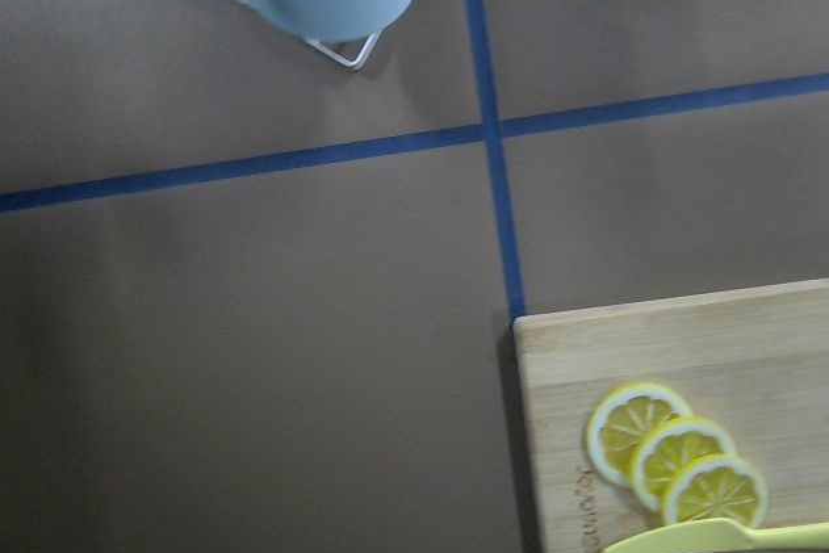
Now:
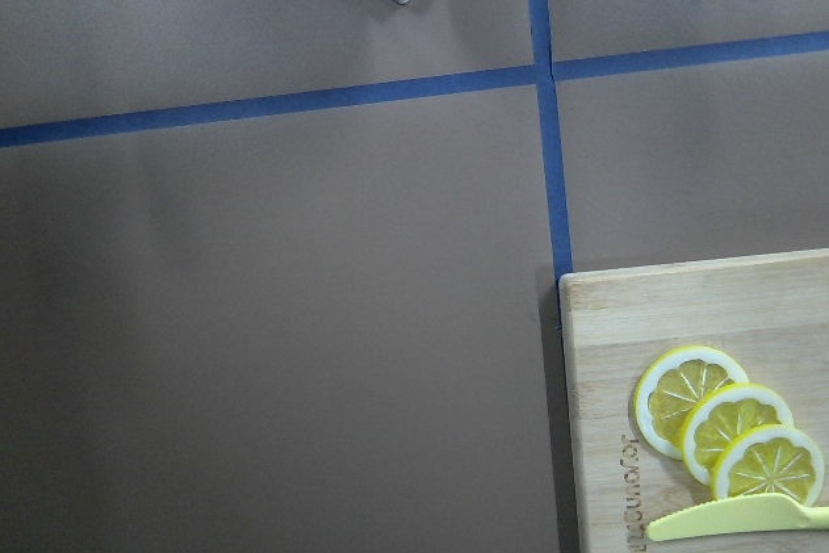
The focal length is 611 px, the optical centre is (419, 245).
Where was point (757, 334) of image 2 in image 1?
[699, 369]
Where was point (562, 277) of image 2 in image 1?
[516, 321]
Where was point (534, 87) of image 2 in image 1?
[482, 144]
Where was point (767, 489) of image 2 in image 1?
[714, 514]
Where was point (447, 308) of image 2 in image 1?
[409, 352]
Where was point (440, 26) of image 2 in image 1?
[393, 91]
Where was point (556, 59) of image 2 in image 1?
[502, 118]
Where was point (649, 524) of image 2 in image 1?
[605, 549]
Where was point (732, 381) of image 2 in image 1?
[676, 415]
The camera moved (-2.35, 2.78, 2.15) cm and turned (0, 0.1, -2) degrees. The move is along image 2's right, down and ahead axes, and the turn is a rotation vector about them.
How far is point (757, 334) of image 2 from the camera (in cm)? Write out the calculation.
Match in image 1: (699, 369)
Lens distortion: small
Without the rotation = (699, 369) rotated by (0, -0.1, 2) degrees = (693, 379)
Parallax in x = 693 - 757 = -64 px
Pixels from centre = 693 - 419 = 274 px
Depth = (focal length · move right - pixels from centre · move ahead) / parallax = (611 · (-2.35) - 274 · 2.15) / (-64) = (-1435.85 - 589.1) / (-64) = -2024.95 / (-64) = 31.6 cm
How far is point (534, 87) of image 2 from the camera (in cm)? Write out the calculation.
Match in image 1: (482, 144)
Lens distortion: small
Without the rotation = (482, 144) rotated by (0, -0.1, 2) degrees = (484, 146)
Parallax in y = 146 - 87 = 59 px
Pixels from centre = 146 - 245 = -99 px
Depth = (focal length · move down - pixels from centre · move ahead) / parallax = (611 · 2.78 - (-99) · 2.15) / 59 = (1698.58 - (-212.85)) / 59 = 1911.43 / 59 = 32.4 cm
